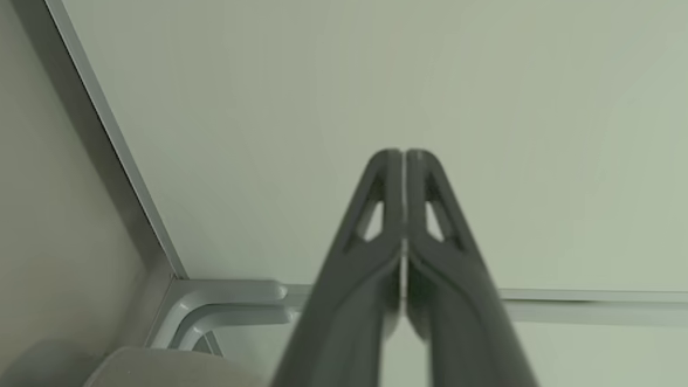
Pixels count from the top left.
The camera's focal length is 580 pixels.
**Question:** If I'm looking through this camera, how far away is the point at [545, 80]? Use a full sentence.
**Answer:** The camera is separated from the point at [545, 80] by 0.581 m.

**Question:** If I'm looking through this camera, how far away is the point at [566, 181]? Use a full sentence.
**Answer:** The camera is separated from the point at [566, 181] by 0.670 m.

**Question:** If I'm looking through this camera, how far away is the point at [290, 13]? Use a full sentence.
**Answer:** The camera is separated from the point at [290, 13] by 0.581 m.

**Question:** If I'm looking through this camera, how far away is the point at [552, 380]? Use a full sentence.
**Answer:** The camera is separated from the point at [552, 380] by 0.949 m.

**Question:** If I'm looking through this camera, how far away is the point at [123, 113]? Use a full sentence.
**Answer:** The camera is separated from the point at [123, 113] by 0.711 m.

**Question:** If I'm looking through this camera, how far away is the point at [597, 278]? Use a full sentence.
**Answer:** The camera is separated from the point at [597, 278] by 0.778 m.

